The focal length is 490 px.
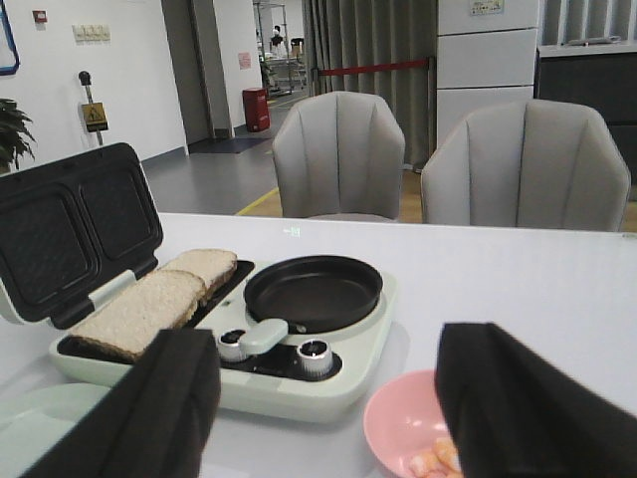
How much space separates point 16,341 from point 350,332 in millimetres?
467

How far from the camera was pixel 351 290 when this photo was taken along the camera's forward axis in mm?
596

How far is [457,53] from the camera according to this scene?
3060mm

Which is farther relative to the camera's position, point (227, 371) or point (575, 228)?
point (575, 228)

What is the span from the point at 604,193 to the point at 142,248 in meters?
1.004

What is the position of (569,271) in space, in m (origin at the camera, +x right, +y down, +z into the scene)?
(0.372, 0.064, 0.723)

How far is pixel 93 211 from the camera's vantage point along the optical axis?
0.628 meters

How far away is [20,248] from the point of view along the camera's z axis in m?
0.534

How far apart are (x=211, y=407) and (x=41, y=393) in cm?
51.3

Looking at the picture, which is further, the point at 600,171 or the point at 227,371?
the point at 600,171

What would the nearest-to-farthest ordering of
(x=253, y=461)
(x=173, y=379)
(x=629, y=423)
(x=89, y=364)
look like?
1. (x=629, y=423)
2. (x=173, y=379)
3. (x=253, y=461)
4. (x=89, y=364)

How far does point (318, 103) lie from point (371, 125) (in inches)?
9.09

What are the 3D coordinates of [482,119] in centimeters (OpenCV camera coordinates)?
(44.2, -28.5, 130.7)

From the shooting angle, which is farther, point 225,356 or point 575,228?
point 575,228

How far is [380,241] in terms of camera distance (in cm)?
87.8

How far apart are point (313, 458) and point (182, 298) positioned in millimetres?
230

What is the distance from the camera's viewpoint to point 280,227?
98.4 cm

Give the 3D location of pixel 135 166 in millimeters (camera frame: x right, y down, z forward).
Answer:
(-257, -86, 702)

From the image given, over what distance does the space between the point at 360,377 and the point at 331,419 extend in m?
0.044

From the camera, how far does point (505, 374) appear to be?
8.6cm

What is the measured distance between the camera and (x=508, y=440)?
0.073 m

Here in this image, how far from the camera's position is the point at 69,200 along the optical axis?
594 mm

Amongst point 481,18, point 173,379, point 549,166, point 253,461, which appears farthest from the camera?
point 481,18
